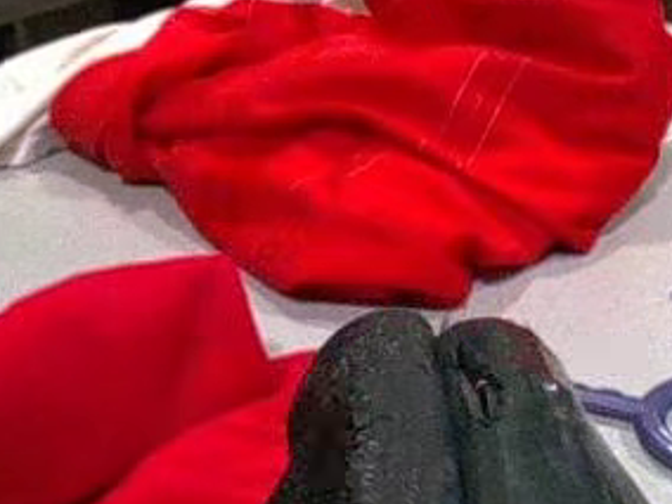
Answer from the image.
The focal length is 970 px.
Looking at this photo, what's the depth of the surface at [356, 292]? Roughly is fine. Tell me briefly.
Answer:
Looks like 32 cm.
Looking at this photo, what's the depth of the surface at [72, 460]? Roughly is fine. Tell me briefly.
Answer:
Looks like 21 cm.
Looking at this photo, what's the depth of the surface at [512, 57]? Roughly is fine. Tell me briefly.
Answer:
Looks like 36 cm.
Looking at this photo, what's the depth of the surface at [670, 214]? Roughly is fine. Tell me briefly.
Answer:
Looks like 36 cm.
Looking at this photo, what's the depth of the surface at [417, 88]? Roughly is fine. Tell me briefly.
Answer:
Looks like 36 cm.
Looking at this photo, what's the depth of the surface at [441, 244]? Roughly is fine. Tell me briefly.
Answer:
Looks like 31 cm.
